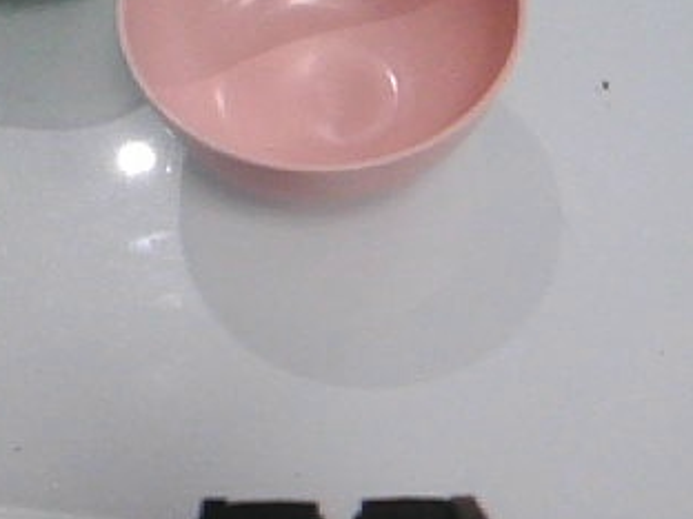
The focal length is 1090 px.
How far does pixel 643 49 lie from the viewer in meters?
0.43

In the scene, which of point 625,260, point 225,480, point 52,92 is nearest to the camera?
point 225,480

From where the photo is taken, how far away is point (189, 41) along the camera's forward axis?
37.5 cm

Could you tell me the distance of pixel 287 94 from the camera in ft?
1.30

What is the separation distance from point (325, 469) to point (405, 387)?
3.8cm

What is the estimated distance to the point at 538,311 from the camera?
0.37 metres

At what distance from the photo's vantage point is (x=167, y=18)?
36.7 cm

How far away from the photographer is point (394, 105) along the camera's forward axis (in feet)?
1.30

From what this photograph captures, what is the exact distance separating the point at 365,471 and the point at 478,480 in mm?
36

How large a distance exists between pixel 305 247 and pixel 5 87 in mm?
134

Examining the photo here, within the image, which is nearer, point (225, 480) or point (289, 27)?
point (225, 480)

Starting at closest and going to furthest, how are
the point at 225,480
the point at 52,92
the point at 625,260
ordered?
the point at 225,480
the point at 625,260
the point at 52,92

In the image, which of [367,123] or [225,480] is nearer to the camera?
[225,480]

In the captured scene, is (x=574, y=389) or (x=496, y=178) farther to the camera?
(x=496, y=178)

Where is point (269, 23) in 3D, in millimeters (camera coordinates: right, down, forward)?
(-28, -86, 402)

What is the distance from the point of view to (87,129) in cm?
40.9

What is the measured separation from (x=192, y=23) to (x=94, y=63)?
0.209 feet

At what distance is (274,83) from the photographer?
0.40 metres

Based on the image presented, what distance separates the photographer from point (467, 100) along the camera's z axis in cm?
38.5

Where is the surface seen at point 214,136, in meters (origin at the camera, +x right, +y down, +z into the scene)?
(-0.046, -0.043, 0.379)

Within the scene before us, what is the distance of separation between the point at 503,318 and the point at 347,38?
120 millimetres

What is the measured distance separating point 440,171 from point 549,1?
0.09 m

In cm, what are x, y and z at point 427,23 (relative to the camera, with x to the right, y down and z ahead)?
(3.0, -8.6, 40.3)
